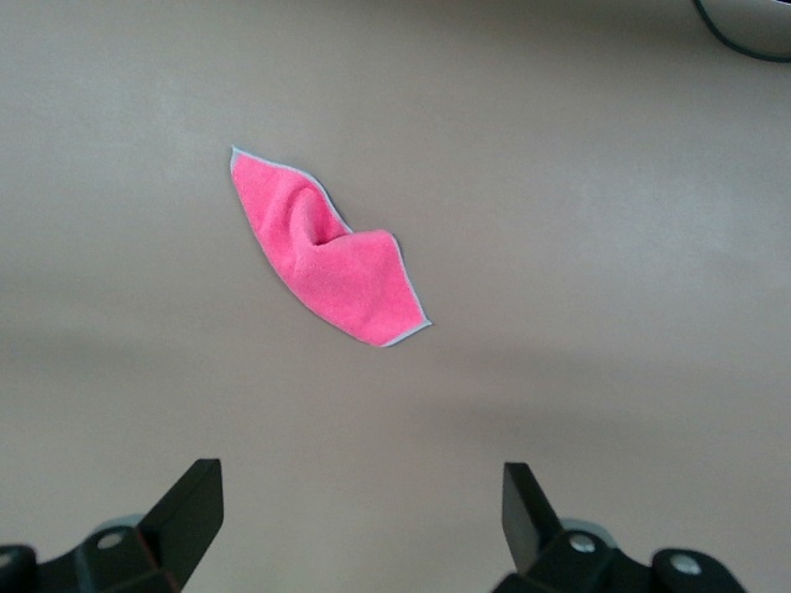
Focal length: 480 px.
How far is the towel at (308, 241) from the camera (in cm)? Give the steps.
Physical size ~ 27.1 cm
Edges: (235, 187), (425, 327)
Size in pixels = sqrt((425 - 235)**2 + (327 - 187)**2) = 236 px
Depth = focal length * physical size / size in pixels = 480 * 27.1 / 236 = 55.1 cm
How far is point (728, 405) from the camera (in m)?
0.610
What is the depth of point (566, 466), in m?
0.609
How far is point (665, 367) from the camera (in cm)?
59.8
